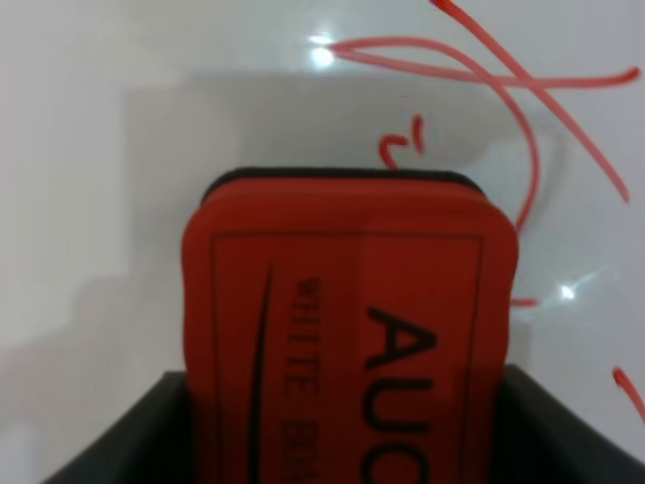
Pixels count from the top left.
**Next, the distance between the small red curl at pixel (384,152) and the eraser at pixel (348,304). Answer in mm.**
Straight line: 88mm.

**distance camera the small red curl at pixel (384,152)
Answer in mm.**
188mm from the camera.

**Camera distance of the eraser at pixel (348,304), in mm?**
The eraser at pixel (348,304) sits about 109mm away.

